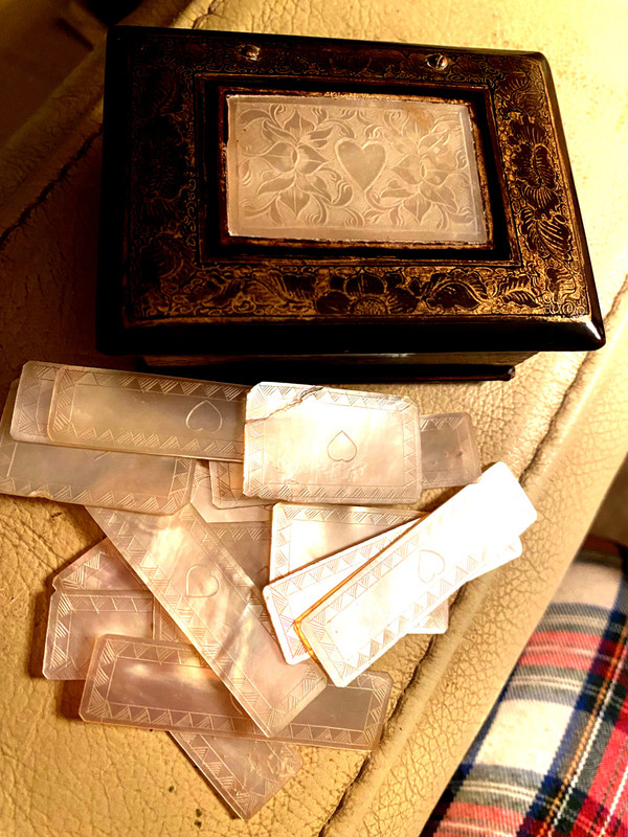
How distant is the lacquer box at (336, 207) from the rectangular mother-of-pearl token at (212, 705)? Measure in inches. Roughly is fine.
4 inches
How distant is the spot at (526, 450) from the mother-of-pearl plaque at (354, 168)? Measure in inches. Roughly is fine.
3 inches
How distant is the spot at (618, 220) from the spot at (404, 115)? Measure in inches. Roughly is fine.
3 inches
